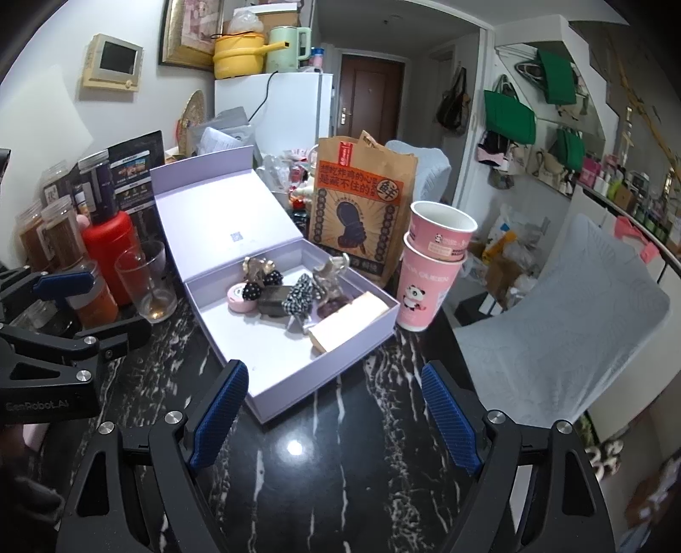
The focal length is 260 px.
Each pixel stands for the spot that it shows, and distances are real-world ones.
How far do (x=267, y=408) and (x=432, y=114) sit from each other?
3080 mm

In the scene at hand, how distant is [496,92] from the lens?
3.780 ft

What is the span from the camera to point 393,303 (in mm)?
348

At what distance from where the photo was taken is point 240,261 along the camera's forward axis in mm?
395

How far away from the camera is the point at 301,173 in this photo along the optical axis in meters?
0.774

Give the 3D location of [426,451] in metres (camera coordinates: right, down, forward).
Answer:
(0.101, 0.178, 0.238)

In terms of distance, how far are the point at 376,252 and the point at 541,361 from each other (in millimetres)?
602

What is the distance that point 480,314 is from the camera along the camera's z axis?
1.318 meters

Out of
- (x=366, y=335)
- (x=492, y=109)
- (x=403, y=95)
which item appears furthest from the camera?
(x=403, y=95)

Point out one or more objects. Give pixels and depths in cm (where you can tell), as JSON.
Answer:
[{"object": "open lilac box", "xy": [298, 383], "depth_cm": 26.1}, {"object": "grey chair", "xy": [565, 306]}, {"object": "gold carton", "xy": [348, 323], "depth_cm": 32.1}, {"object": "checked scrunchie", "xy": [300, 294], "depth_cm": 35.3}, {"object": "brown paper bag", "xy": [361, 200], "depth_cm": 38.6}, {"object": "small dark case", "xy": [272, 300], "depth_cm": 36.3}]

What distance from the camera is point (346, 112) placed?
3.190 meters

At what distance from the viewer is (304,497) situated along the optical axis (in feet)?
0.642

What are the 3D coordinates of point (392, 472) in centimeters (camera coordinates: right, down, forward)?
(5.9, 18.9, 22.0)

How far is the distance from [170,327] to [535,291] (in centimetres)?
93.1

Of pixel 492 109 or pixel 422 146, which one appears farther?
pixel 422 146

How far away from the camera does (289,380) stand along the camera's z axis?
247 millimetres

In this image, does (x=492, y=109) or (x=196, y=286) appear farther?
(x=492, y=109)

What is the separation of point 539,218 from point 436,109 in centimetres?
155.5
